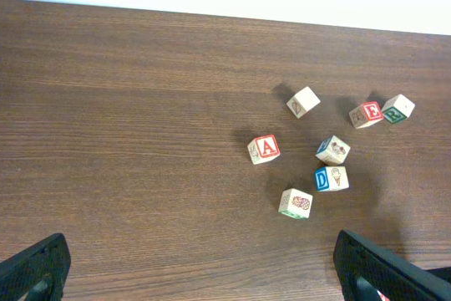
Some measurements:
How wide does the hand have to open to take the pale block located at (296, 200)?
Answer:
Around 3.8 centimeters
